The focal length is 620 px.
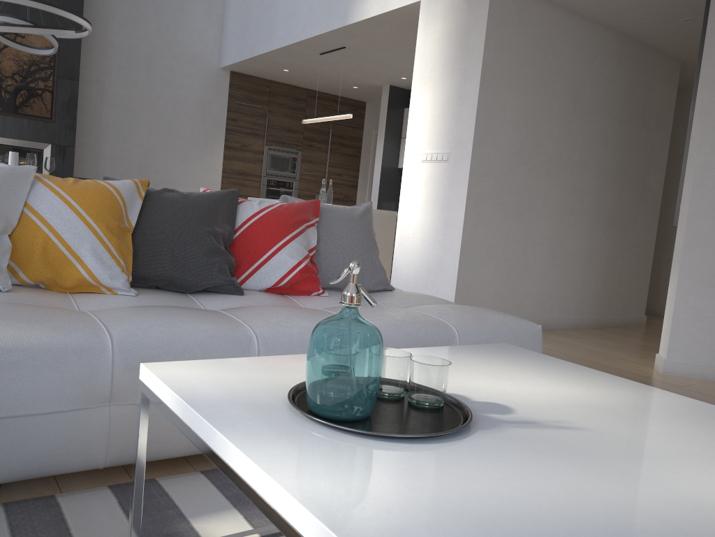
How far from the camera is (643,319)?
5.92 meters

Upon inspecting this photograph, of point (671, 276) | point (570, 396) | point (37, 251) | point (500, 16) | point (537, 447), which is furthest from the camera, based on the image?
point (500, 16)

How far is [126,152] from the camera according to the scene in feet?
25.0

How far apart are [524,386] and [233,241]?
146cm

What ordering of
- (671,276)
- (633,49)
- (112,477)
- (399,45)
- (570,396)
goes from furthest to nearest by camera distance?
(399,45)
(633,49)
(671,276)
(112,477)
(570,396)

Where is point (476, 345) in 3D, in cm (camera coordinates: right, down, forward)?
(34, 22, 179)

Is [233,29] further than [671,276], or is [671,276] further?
[233,29]

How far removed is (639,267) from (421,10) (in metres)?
3.08

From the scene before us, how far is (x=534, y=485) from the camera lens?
33.3 inches

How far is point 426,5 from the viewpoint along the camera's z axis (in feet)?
15.8

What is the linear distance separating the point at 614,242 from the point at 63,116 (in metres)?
5.90

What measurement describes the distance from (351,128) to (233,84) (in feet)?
6.48

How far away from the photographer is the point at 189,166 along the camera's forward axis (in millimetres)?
8094

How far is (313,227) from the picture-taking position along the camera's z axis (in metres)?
2.73

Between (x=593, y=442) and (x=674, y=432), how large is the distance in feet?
0.71

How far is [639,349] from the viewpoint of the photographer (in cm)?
462

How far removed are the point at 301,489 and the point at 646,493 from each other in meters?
0.48

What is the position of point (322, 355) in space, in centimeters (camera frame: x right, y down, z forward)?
(-6, 14, 100)

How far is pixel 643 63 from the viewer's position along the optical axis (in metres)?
5.41

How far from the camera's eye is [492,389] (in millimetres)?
1321

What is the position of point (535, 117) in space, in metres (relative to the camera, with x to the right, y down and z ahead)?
(1.36, -1.14, 4.70)

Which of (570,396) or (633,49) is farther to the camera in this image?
(633,49)

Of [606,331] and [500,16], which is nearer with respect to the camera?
[500,16]
